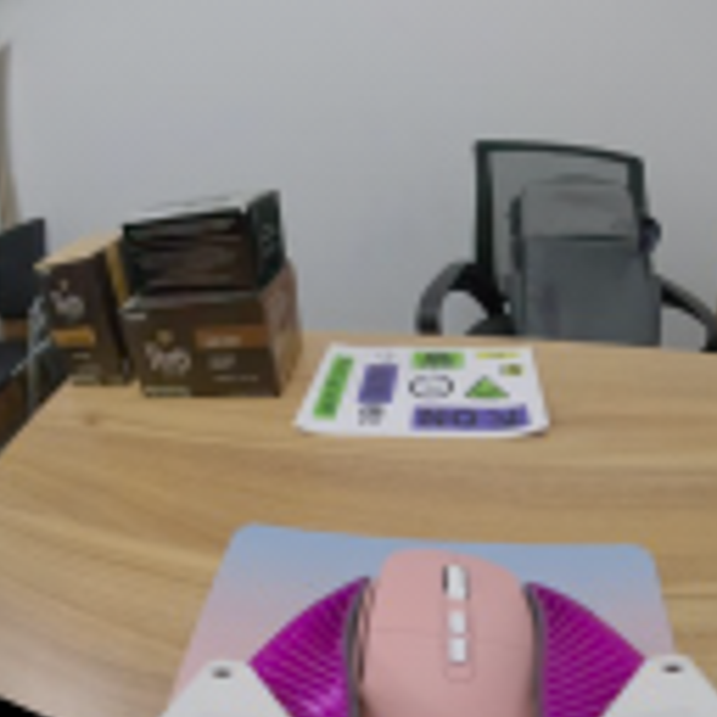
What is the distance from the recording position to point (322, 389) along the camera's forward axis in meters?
0.443

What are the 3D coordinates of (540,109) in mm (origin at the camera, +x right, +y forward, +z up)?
(517, 1277, 773)

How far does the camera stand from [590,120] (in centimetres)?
125.0

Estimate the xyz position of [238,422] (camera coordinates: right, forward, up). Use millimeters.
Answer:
(-105, 414, -54)

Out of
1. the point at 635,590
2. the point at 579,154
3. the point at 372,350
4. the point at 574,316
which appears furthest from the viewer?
the point at 579,154

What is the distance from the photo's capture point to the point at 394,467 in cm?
34.6

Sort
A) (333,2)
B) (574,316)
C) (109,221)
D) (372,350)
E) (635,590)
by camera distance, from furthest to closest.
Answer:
(109,221) > (333,2) > (574,316) > (372,350) > (635,590)

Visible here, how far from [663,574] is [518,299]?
2.657 ft

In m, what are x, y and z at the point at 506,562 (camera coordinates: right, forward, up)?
(0.084, 0.259, -0.119)

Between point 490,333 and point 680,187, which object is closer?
point 490,333

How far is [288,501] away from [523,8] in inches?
59.06

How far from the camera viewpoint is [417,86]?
133.2 cm

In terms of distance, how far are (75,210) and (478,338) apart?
1.974 meters

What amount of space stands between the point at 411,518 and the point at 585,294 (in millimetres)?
784

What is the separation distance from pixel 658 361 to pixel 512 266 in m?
0.602

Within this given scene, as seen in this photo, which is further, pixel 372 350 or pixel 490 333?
pixel 490 333

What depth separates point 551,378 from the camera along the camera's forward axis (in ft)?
1.406

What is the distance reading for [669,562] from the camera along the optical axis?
0.235 meters

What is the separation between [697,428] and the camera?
0.339 meters

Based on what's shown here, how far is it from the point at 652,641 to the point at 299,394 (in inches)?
13.54

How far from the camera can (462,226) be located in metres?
1.513

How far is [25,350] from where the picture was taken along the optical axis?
1.611 meters
